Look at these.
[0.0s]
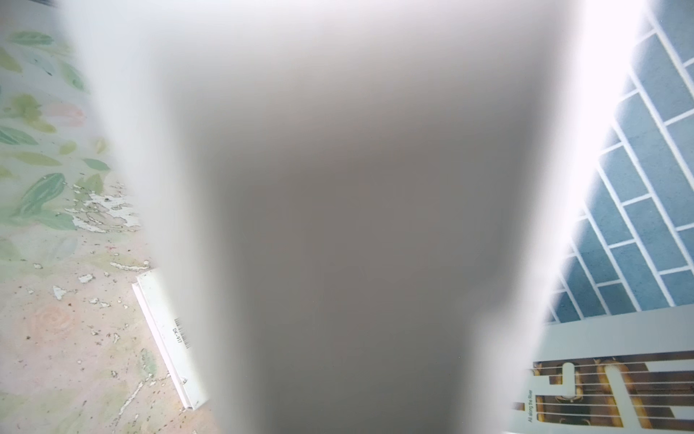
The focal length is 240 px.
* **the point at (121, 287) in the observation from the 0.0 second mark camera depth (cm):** 32.1
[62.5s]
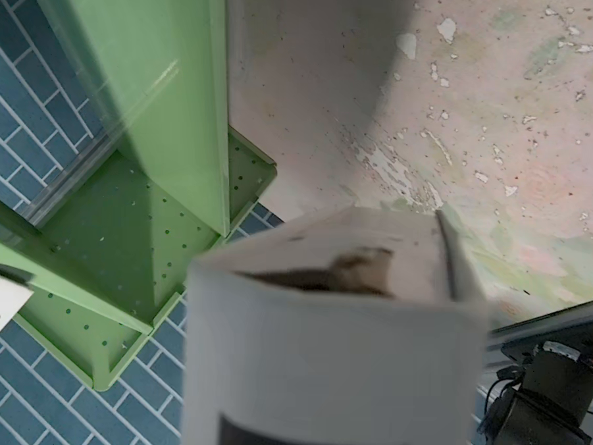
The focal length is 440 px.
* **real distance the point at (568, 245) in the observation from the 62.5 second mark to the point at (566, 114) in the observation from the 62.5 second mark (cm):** 13.4
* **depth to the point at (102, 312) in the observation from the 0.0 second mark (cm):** 30.0
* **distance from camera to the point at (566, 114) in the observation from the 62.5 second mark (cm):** 29.7
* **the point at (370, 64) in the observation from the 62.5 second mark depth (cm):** 37.4
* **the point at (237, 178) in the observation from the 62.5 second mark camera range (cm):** 61.7
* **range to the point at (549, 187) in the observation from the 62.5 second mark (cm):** 35.2
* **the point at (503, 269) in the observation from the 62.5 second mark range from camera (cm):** 47.0
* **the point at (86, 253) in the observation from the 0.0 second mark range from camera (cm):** 30.9
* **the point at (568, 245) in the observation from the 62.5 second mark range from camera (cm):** 38.6
